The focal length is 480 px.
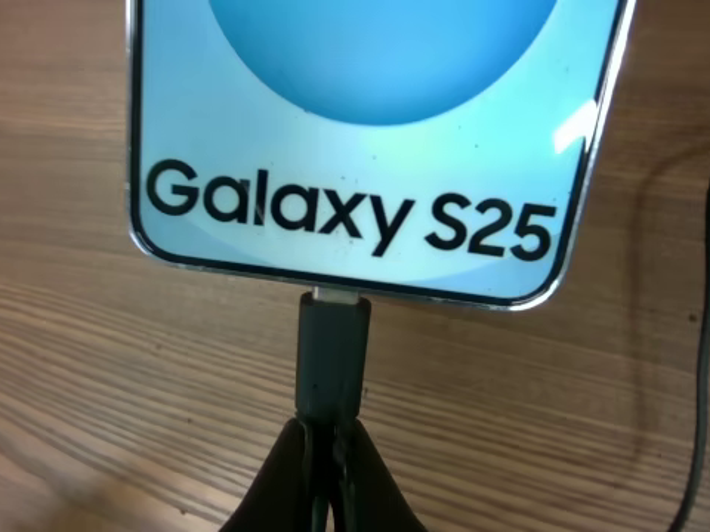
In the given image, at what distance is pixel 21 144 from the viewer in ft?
1.19

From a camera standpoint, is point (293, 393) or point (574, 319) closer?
point (574, 319)

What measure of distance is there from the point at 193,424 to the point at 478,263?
0.29 metres

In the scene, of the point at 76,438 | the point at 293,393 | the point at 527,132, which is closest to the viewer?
the point at 527,132

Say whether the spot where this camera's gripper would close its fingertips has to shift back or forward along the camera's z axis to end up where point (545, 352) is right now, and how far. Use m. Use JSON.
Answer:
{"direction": "forward", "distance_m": 0.166}

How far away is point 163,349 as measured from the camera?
32.0cm

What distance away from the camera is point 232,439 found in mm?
303

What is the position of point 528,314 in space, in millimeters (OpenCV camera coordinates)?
(93, 26, 264)

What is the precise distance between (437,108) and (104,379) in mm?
342

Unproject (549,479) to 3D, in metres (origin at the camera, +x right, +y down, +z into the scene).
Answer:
(0.102, 0.112, 0.257)

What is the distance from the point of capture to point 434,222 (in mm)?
69

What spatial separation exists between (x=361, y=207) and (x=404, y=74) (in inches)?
0.73

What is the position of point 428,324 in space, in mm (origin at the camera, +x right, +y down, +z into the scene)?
(41, 33, 277)

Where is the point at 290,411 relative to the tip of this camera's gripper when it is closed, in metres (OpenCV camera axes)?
(-0.034, 0.055, 0.200)

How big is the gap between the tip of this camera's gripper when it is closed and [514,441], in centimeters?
20.0

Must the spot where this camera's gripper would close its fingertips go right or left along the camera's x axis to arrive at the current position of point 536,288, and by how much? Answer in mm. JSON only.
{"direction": "right", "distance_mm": 32}

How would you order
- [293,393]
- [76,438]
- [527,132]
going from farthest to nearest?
[76,438] > [293,393] > [527,132]

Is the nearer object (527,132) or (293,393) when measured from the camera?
(527,132)

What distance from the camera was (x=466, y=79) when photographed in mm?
64

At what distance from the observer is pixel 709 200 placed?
0.808 feet

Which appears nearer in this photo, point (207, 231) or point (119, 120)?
point (207, 231)

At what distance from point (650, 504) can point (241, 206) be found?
0.27 metres

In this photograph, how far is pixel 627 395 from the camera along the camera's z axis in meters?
0.25

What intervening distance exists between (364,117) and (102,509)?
0.37 meters

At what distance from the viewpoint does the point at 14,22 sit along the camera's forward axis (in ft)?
1.23

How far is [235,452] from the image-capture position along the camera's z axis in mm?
303

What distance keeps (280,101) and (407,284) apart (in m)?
0.03
